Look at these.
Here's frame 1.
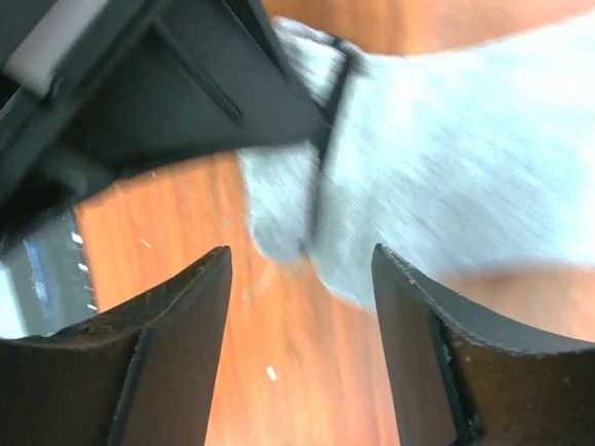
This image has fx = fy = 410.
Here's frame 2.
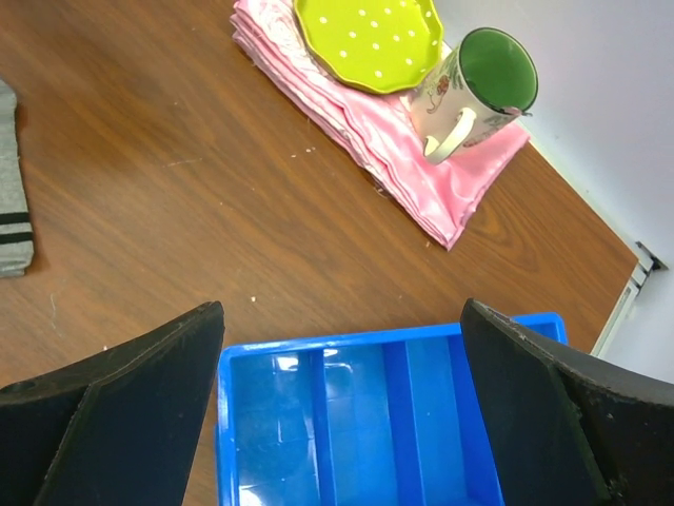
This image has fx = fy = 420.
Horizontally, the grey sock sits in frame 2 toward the left.
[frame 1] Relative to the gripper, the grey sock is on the right.
